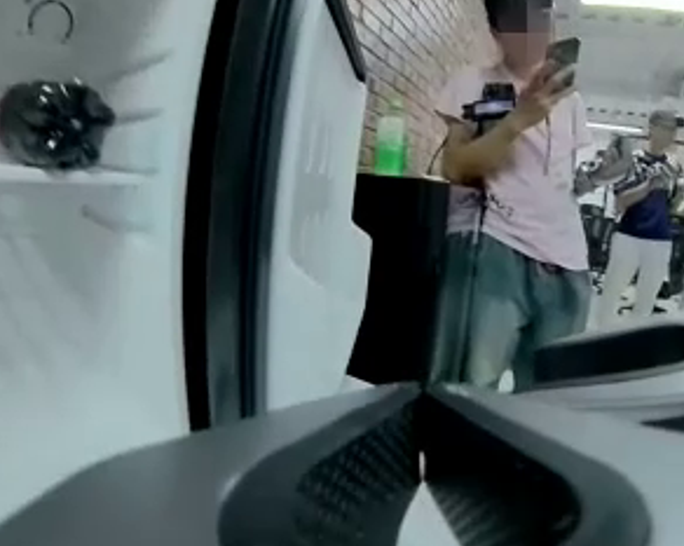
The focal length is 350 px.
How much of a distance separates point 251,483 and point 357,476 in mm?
32

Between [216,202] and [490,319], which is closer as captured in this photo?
[216,202]

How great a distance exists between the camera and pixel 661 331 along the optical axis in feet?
0.436

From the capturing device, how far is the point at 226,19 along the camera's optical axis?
20.1cm

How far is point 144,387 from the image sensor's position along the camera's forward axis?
28.3cm

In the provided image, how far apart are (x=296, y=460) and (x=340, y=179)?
18.69 inches

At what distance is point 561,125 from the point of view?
0.721 metres

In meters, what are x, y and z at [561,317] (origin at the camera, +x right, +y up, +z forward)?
(0.564, -0.134, 0.819)

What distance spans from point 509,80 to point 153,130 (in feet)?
2.807

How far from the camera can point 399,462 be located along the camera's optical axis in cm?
10.3

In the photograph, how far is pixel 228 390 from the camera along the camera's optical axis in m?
0.249

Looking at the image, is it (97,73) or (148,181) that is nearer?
(148,181)

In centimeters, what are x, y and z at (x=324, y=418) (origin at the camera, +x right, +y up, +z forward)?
(-0.5, -3.8, 9.3)

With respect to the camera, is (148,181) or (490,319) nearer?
(148,181)

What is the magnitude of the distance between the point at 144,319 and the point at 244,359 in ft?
0.287

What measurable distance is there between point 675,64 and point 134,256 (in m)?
4.580

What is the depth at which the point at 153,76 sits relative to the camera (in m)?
0.222

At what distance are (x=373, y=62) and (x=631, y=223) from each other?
6.420 ft

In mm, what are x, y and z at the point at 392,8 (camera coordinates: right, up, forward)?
(139, 885, 976)

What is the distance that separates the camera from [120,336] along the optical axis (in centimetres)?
28.8

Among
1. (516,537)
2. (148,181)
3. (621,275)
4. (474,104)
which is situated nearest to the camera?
(516,537)

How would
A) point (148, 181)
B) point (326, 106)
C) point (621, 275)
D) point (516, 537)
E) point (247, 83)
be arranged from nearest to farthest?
point (516, 537) < point (247, 83) < point (148, 181) < point (326, 106) < point (621, 275)

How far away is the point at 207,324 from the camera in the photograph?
0.788 feet
